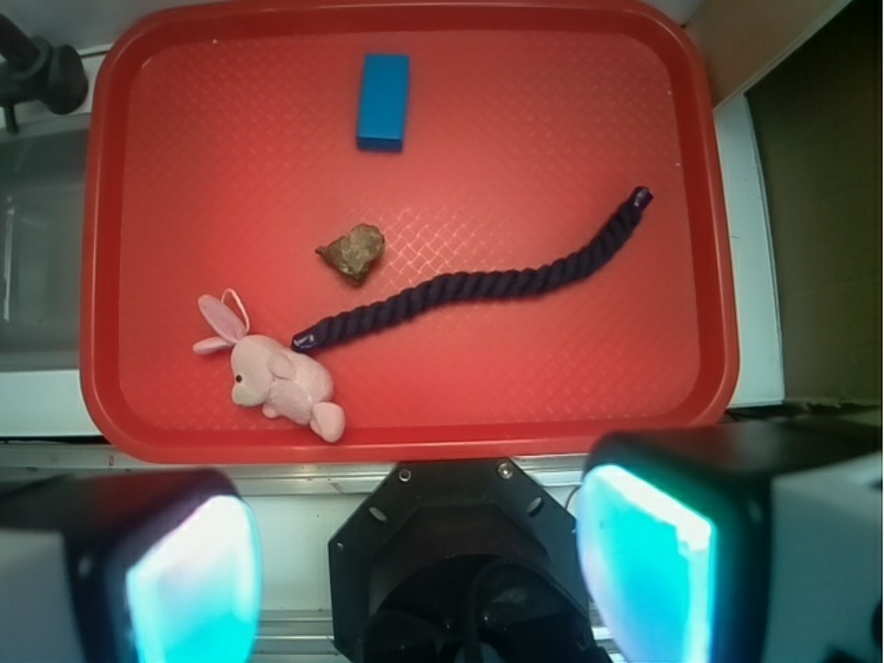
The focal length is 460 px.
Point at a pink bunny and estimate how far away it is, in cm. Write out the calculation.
Position in the image: (278, 379)
Endpoints: (215, 331), (340, 436)
Apparent size = sqrt((340 - 215)^2 + (436 - 331)^2) = 163 px
Physical size: about 10.7 cm
Depth = focal length * physical size / apparent size = 460 * 10.7 / 163 = 30.2 cm
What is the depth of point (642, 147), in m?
0.30
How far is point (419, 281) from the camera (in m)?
0.30
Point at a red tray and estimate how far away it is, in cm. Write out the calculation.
Position in the image: (228, 169)
Endpoints: (85, 232), (725, 230)
Apparent size = sqrt((725 - 85)^2 + (232 - 230)^2) = 640 px
Physical size: about 41.8 cm
Depth = focal length * physical size / apparent size = 460 * 41.8 / 640 = 30.0 cm
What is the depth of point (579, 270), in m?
0.29
